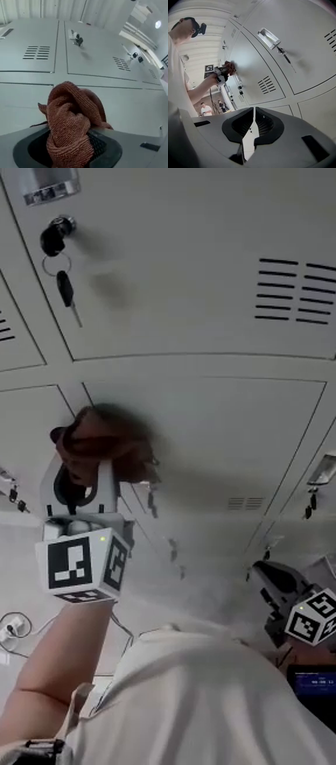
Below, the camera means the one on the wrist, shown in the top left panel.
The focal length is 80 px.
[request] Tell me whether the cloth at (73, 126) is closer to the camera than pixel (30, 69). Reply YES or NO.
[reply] YES
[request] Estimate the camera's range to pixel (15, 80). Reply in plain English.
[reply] 11.4 centimeters from the camera.
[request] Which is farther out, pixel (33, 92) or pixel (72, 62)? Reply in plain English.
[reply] Pixel (72, 62) is the more distant one.
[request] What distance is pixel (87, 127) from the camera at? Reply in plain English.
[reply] About 8.5 centimeters.
